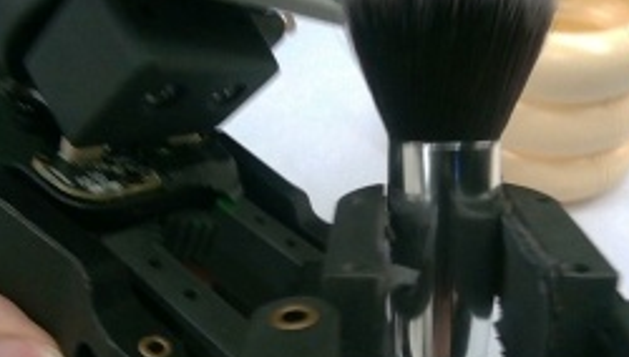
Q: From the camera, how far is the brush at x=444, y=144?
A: 7.9 cm
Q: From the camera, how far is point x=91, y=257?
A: 10.5 cm
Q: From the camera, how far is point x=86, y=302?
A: 10.0 cm
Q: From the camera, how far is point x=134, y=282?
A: 10.9 cm
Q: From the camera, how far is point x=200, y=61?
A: 11.3 cm
